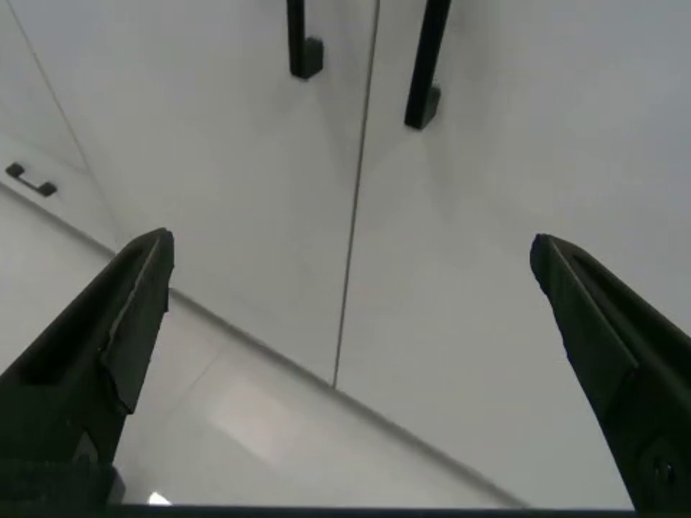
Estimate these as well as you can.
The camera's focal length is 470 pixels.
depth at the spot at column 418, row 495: 27 in.
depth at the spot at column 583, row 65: 9 in.
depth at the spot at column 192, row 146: 17 in.
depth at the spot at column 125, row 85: 16 in.
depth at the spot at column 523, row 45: 9 in.
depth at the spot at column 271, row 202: 16 in.
